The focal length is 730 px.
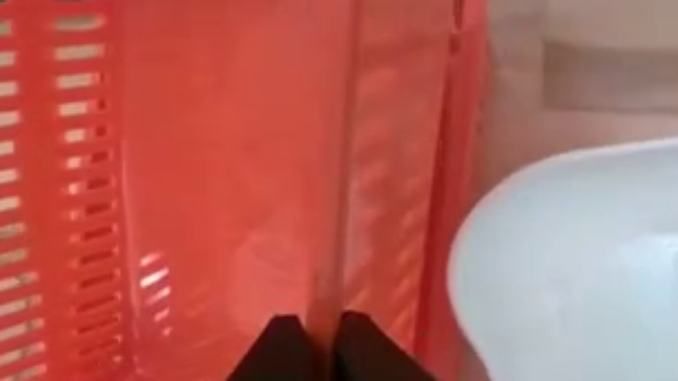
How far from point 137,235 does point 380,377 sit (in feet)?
0.425

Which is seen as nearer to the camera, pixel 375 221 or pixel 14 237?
pixel 375 221

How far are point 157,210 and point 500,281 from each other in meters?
0.092

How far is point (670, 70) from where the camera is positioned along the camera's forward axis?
20.0 centimetres

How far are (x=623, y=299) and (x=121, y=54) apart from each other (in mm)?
144

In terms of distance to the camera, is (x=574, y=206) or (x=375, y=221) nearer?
(x=375, y=221)

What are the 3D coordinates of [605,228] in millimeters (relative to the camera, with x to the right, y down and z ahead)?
(67, 10, 199)

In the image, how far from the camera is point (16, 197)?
0.556ft

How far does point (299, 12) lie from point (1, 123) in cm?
7.6

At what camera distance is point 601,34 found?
0.207 m

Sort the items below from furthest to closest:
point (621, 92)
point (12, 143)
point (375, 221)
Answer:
point (621, 92) > point (12, 143) > point (375, 221)

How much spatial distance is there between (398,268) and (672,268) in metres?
0.081

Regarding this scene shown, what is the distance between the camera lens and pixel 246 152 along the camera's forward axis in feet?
0.610

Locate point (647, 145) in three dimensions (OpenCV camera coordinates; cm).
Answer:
(7.4, -1.1, 19.1)

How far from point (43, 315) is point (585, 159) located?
5.67 inches

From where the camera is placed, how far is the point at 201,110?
7.36 inches

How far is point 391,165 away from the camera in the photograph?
135 mm

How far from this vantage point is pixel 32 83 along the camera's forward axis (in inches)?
6.67

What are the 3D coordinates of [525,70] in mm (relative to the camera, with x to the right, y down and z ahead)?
(51, -33, 214)

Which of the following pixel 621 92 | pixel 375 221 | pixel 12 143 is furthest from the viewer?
pixel 621 92

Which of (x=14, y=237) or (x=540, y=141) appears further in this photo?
(x=540, y=141)

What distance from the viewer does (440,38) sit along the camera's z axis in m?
0.157

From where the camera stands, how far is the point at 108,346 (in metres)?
0.195
